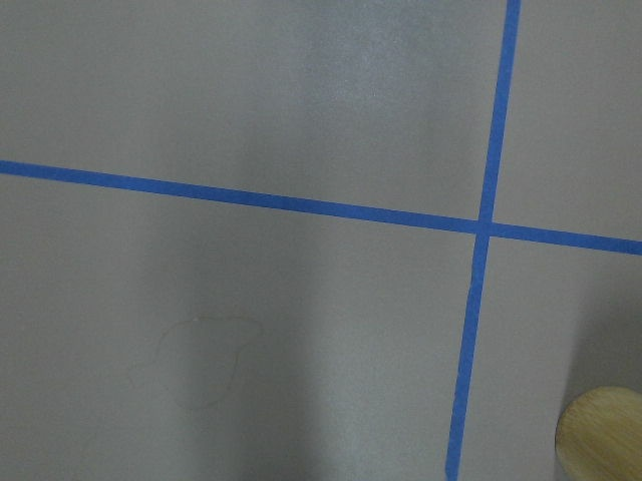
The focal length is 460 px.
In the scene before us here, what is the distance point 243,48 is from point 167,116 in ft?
0.250

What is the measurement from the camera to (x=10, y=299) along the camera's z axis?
35.2cm

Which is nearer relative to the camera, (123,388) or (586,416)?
(586,416)

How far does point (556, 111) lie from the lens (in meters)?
0.336

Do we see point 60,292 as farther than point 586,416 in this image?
Yes

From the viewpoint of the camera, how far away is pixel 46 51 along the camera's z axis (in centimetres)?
35.1

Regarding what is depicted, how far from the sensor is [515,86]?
337 mm

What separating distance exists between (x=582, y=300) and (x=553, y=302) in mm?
21

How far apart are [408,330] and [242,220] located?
14.7 centimetres

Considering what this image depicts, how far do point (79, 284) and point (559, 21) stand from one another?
1.325 feet

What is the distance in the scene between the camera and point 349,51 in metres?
0.342

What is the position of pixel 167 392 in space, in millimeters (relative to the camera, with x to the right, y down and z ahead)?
(-116, 115, 347)

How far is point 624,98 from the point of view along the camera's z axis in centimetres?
33.3

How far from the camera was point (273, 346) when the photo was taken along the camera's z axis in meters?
0.344

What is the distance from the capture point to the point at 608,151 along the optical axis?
1.095 ft

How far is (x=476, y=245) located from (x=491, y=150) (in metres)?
0.069

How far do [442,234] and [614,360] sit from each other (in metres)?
0.152

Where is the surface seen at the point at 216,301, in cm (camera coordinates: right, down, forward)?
(-7.9, 4.6, 34.6)

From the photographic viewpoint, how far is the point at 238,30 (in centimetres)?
34.5

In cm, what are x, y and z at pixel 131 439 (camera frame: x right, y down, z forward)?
(-14.3, 15.1, 34.8)
